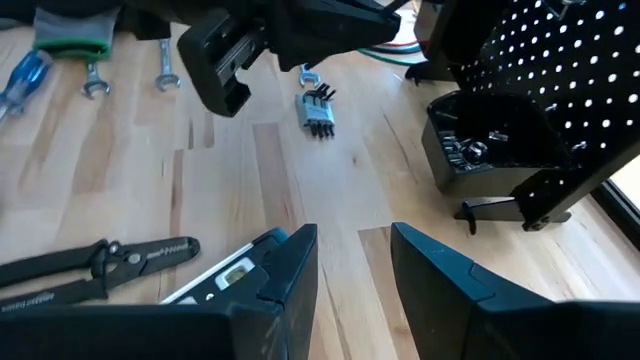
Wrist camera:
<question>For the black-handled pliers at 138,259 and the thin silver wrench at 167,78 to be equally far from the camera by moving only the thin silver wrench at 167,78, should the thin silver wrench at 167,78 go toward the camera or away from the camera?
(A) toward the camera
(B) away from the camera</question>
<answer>(A)</answer>
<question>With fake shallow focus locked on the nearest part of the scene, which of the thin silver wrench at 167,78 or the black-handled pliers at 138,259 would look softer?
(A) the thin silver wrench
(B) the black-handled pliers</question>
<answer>(A)</answer>
